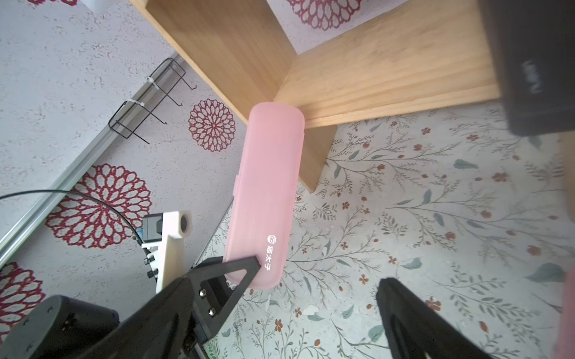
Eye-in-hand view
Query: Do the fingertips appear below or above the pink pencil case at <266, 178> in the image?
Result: below
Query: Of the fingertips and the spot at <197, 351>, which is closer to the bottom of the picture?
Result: the spot at <197, 351>
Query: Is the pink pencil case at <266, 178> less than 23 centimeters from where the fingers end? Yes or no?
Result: yes
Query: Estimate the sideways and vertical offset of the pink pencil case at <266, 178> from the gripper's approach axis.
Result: left by 2.6 centimeters, then down by 3.2 centimeters
